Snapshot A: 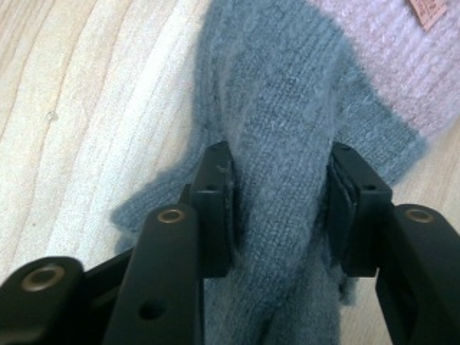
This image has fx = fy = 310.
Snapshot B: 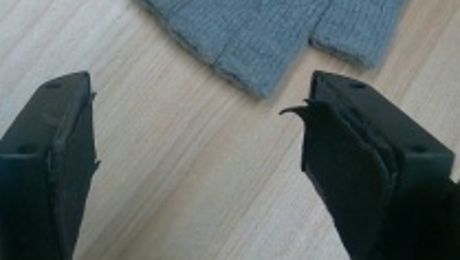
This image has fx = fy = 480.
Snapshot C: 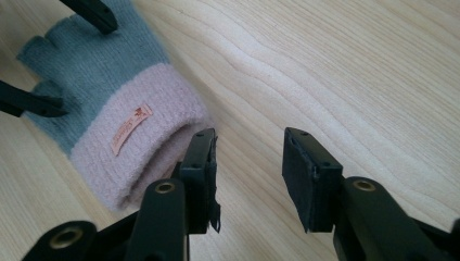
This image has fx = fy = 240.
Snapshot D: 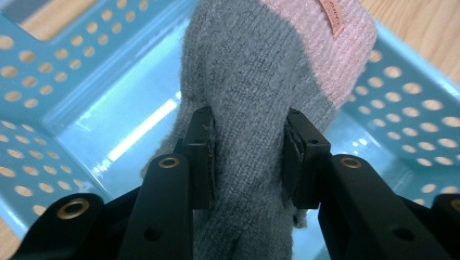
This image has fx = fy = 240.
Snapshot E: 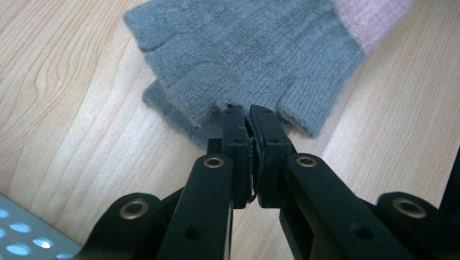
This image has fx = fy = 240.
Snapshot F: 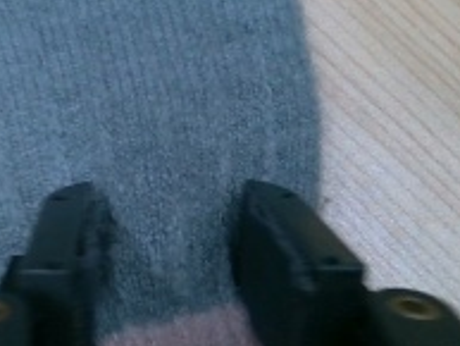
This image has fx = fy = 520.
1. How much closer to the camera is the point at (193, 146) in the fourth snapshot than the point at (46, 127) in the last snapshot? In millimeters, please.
34 mm
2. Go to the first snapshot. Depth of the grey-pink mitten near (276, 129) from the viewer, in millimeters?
85 mm
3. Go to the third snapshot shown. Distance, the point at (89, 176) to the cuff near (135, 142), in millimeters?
36 mm
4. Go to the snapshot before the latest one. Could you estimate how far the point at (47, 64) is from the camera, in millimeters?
170 mm
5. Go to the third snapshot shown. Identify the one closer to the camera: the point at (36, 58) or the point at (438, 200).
the point at (438, 200)
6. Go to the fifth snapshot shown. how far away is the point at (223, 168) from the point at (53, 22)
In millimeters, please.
194 mm
